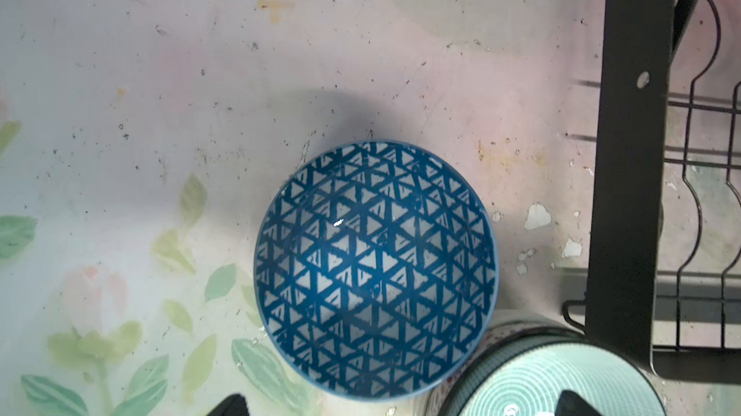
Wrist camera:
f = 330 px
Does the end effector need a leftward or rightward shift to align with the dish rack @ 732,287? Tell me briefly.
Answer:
Confirmed: right.
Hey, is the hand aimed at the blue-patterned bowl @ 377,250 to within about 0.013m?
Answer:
nope
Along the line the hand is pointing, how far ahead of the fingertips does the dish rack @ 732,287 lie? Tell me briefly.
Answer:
0.141m more.
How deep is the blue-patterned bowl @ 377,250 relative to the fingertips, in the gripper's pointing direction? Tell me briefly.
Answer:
Around 0.110m forward.
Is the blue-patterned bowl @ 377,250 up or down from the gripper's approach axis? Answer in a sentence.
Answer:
You'd move down.
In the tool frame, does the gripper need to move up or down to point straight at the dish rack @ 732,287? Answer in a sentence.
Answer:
Move the gripper down.
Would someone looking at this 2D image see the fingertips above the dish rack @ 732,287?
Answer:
Nope.
